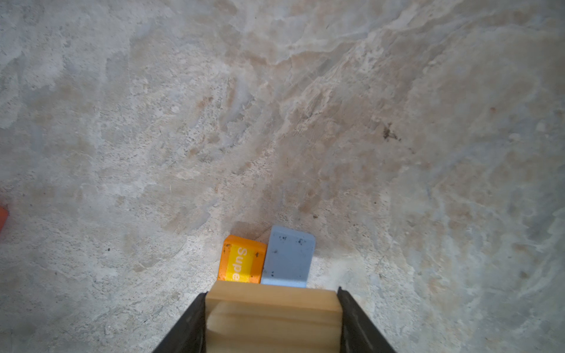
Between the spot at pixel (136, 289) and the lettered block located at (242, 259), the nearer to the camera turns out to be the lettered block located at (242, 259).
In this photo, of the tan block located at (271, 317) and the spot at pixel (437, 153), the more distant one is the spot at pixel (437, 153).
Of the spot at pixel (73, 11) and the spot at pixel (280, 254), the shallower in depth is the spot at pixel (280, 254).
